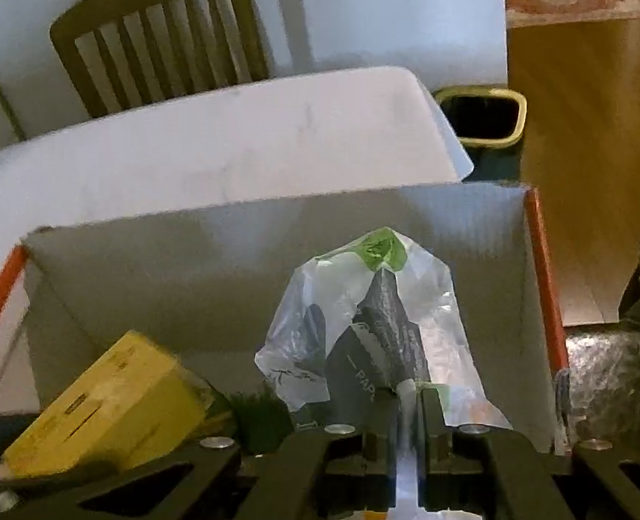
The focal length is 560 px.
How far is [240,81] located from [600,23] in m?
1.736

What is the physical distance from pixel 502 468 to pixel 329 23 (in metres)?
1.248

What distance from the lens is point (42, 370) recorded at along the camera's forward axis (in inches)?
11.36

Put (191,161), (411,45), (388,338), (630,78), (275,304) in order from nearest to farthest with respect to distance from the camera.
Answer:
1. (388,338)
2. (275,304)
3. (191,161)
4. (411,45)
5. (630,78)

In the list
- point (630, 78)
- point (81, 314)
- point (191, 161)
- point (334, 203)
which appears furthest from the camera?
point (630, 78)

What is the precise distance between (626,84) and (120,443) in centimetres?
204.1

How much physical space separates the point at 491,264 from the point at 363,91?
0.298 metres

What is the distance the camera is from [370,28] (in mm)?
1198

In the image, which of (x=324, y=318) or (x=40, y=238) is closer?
(x=324, y=318)

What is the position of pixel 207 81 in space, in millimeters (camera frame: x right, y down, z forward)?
(-253, -387, 1170)

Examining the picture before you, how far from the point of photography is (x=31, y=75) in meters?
1.235

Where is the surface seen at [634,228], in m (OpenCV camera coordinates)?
(0.807, -0.086, 1.281)

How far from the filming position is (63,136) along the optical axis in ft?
1.989

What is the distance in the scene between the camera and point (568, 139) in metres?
1.566

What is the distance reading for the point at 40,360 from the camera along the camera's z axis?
0.944ft

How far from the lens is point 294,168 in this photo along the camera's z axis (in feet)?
1.480

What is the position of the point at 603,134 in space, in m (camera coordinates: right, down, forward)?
(0.869, -0.400, 1.549)

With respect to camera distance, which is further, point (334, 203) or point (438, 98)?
point (438, 98)

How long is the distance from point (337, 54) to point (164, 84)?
1.327 feet

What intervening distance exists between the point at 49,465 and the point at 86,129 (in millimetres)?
527

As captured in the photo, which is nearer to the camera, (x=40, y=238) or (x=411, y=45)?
(x=40, y=238)

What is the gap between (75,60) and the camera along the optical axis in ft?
3.532

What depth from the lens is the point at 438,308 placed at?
0.154m
